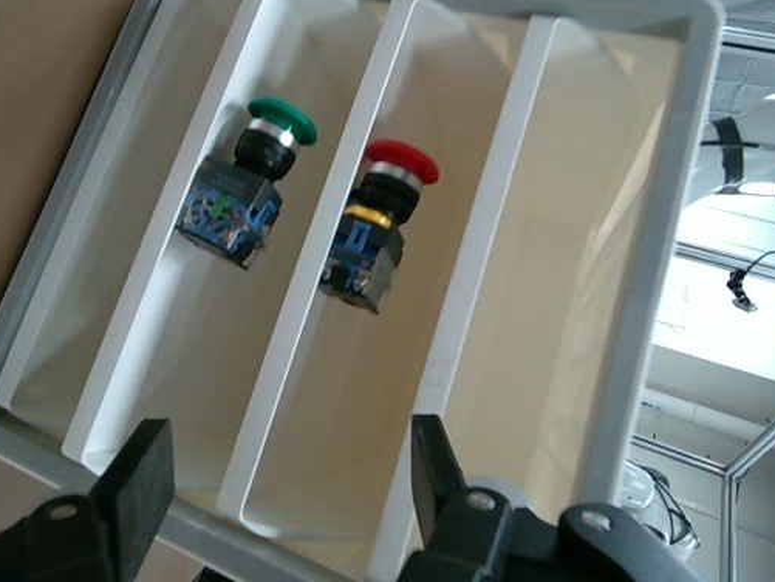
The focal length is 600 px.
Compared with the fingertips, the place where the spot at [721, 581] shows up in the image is lower.
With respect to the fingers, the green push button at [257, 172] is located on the left.
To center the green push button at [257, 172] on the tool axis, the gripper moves 25 mm left and 73 mm up.
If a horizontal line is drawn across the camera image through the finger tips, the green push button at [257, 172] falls above it.
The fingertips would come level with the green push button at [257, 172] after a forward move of 126 mm.
